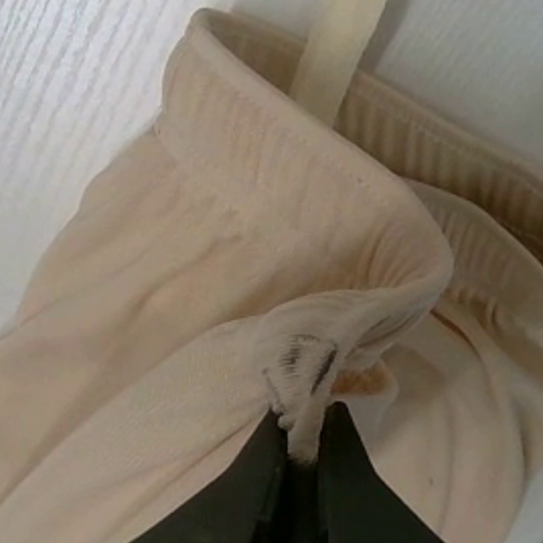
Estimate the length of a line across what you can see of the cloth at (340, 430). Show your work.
Real span ~ 18.7 cm
Opposite edges: (40, 263), (509, 525)
Span in pixels = sqrt((509 - 40)**2 + (525 - 263)**2) = 537 px
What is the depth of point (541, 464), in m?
0.29
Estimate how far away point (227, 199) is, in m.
0.22
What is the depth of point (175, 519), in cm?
9.1
